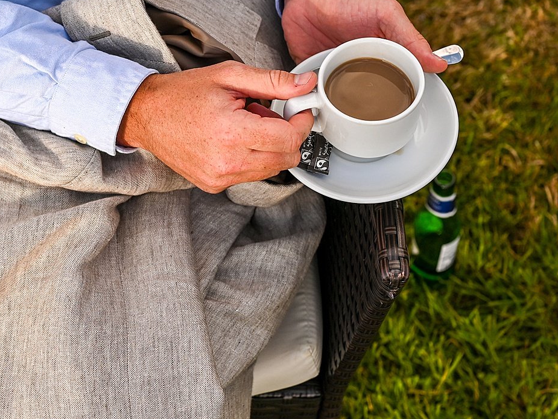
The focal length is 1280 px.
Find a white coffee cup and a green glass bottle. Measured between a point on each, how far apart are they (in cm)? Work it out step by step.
White coffee cup: pixel (362, 129), depth ≈ 102.4 cm
Green glass bottle: pixel (437, 230), depth ≈ 159.6 cm
Difference across the image ≈ 19.7 cm
Depth difference = 159.6 - 102.4 = 57.2 cm
Distance = √(difference across the image² + depth difference²) = √(19.7² + 57.2²) = 60.5 cm
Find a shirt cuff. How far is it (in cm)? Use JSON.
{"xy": [94, 98], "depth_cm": 109.2}
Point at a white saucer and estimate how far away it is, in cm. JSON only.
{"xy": [396, 164], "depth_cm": 110.5}
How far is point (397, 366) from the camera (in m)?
1.603
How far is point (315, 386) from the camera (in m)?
1.259
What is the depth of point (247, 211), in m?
1.178
